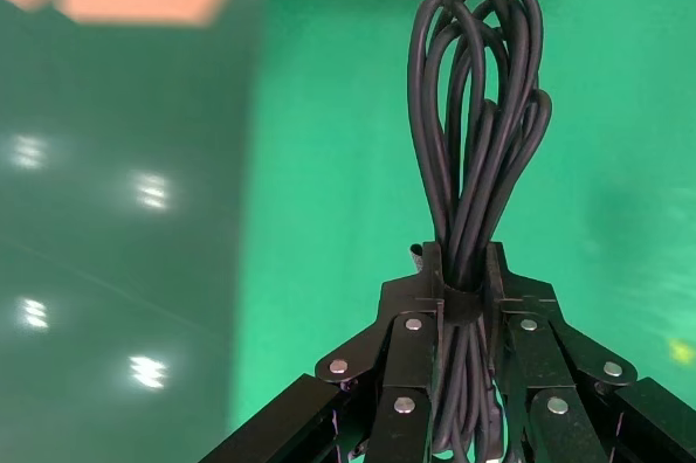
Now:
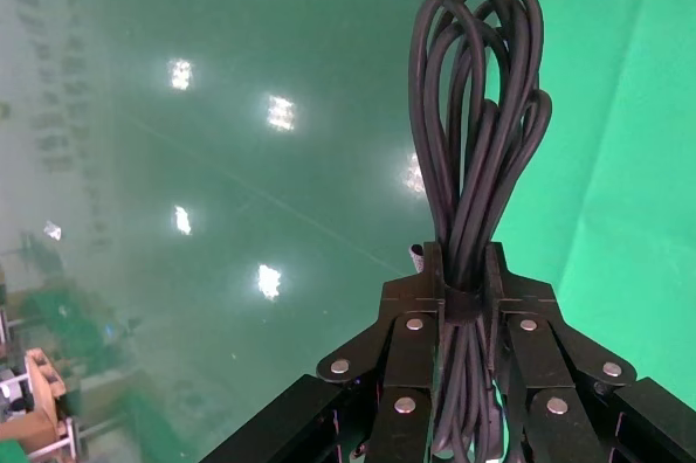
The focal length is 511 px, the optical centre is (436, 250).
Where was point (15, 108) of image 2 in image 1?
out of view
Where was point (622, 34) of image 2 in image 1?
[366, 130]
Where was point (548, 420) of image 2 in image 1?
on the gripper
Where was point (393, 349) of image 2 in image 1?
on the gripper
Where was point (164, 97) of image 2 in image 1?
out of view
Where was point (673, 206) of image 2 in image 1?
hidden
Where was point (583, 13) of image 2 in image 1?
[328, 110]
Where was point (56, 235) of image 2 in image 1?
out of view
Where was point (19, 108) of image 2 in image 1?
out of view
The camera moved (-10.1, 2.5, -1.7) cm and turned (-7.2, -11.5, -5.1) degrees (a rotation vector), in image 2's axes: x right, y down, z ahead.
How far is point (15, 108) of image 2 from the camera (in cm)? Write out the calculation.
Match in image 1: out of view, so can't triangulate
Depth ≈ 117.5 cm
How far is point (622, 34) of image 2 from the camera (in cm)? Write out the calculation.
Match in image 1: (366, 130)
Lens distortion: small
Without the rotation = (366, 130) rotated by (7.2, 11.5, 5.1) degrees = (483, 59)
Disparity in x = 483 - 622 = -139 px
Pixels from centre = 483 - 436 = 47 px
Depth = (focal length × move right - pixels from centre × move ahead) / disparity = (511 × (-10.1) - 47 × (-1.7)) / (-139) = (-5161.1 - (-79.9)) / (-139) = -5081.2 / (-139) = 36.6 cm
